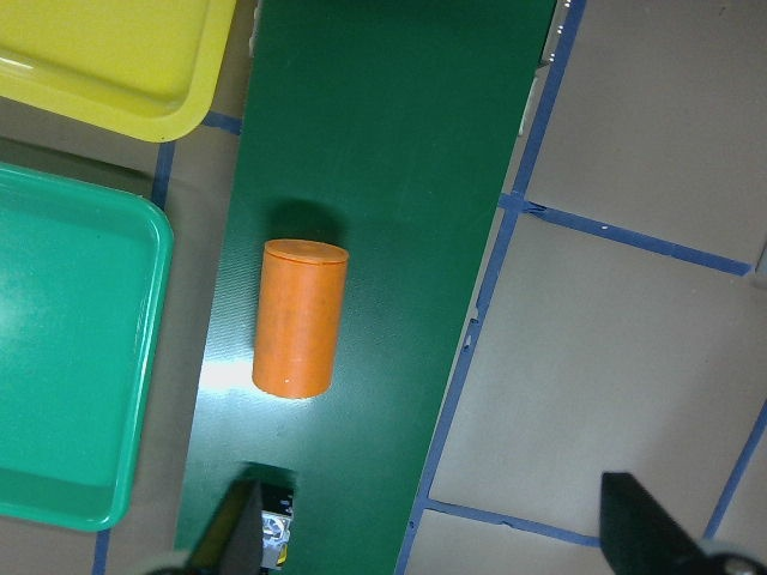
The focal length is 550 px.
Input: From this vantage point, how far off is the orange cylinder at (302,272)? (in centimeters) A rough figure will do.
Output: Close to 29 centimeters.
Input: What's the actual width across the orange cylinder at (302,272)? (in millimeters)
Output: Something like 44 millimeters.
